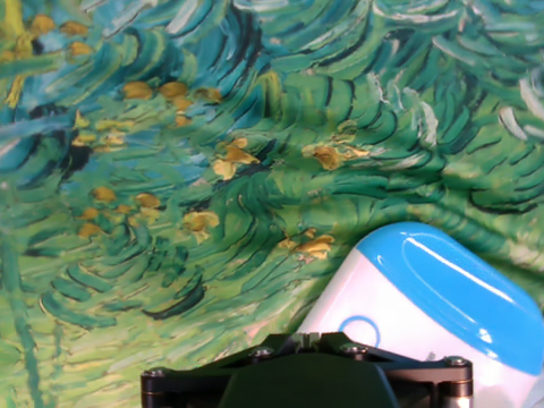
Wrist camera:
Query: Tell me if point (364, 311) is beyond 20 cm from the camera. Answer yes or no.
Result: Yes.
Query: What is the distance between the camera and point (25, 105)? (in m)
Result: Approximately 0.311 m.
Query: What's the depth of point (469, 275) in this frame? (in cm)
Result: Approximately 32.4 cm.
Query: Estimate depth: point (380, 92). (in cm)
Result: Approximately 33.5 cm.
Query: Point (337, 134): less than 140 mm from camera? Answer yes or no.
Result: No.
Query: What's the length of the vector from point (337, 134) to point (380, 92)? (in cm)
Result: Approximately 4.1 cm.
